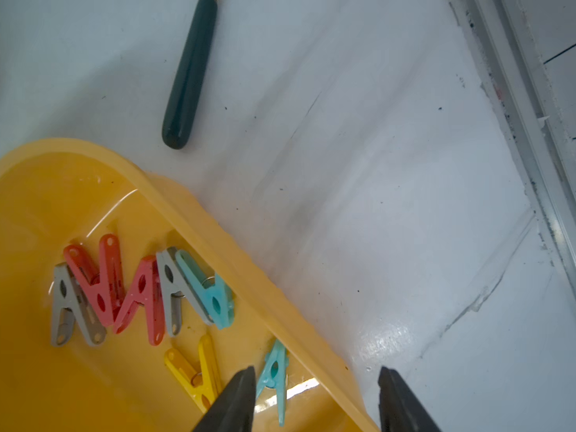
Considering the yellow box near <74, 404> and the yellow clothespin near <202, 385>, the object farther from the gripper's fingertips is the yellow box.
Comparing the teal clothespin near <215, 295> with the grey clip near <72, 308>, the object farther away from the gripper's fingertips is the grey clip.
